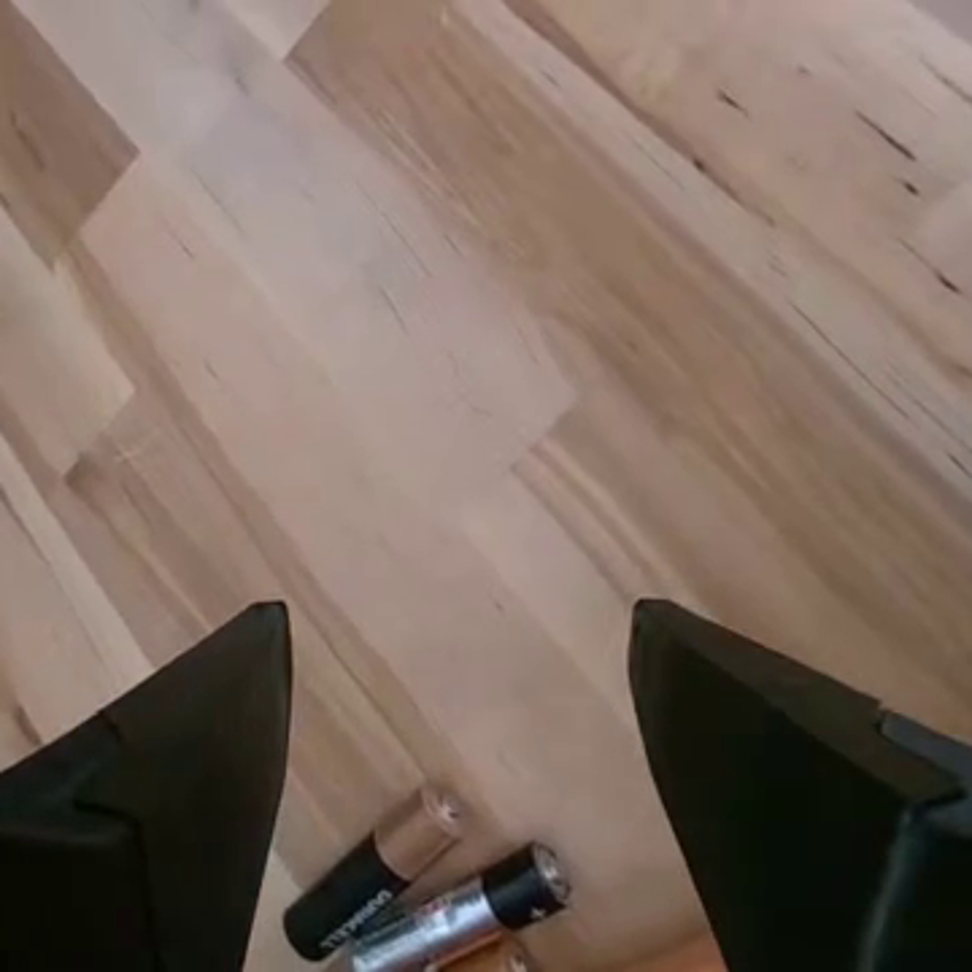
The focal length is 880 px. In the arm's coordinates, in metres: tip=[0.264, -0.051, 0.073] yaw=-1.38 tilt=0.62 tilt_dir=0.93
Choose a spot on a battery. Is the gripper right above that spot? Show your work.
Battery: at (522, 889)
Going straight down, the gripper lands at: (617, 606)
Offset right in the picture ≈ -0.019 m
Offset up in the picture ≈ -0.057 m
Picture right, in the arm's axes = (cos(yaw), sin(yaw)) = (cos(-1.38), sin(-1.38)) = (0.190, -0.982)
Picture up, in the arm's axes = (-sin(yaw), cos(yaw)) = (0.982, 0.190)
Move = offset right · picture right + offset up · picture up = -0.019 · (0.190, -0.982) + (-0.057) · (0.982, 0.190) = (-0.060, 0.008) m
Target = tip + move = (0.264, -0.051) + (-0.060, 0.008) = (0.204, -0.043) m
Distance to move = √((-0.060)² + 0.008²) = 0.061 m
Lined up (within 0.02 m)? 0.061 ≥ 0.02, so no
